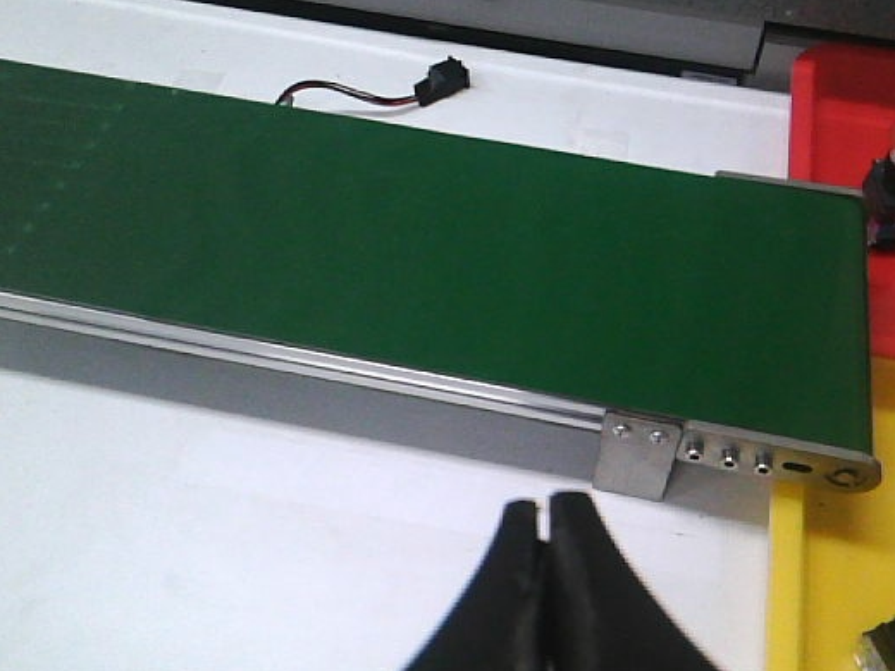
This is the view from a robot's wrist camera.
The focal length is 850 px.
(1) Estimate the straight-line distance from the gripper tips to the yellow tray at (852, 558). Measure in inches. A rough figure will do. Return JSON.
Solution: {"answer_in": 12}
